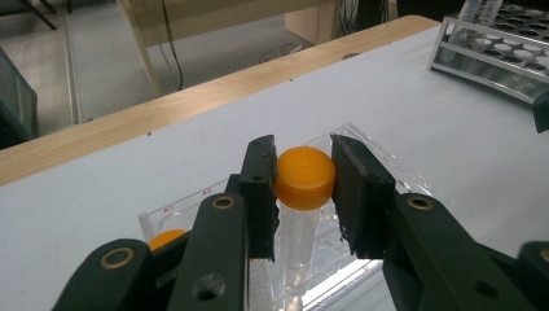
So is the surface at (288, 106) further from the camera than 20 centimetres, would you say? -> yes
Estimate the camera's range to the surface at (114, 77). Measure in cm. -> 186.7 centimetres
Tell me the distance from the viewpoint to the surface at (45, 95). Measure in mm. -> 1722 millimetres
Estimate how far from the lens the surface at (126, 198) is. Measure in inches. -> 10.2 inches
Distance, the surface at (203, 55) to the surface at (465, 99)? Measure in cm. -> 198.5 centimetres
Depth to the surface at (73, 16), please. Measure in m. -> 2.822 metres
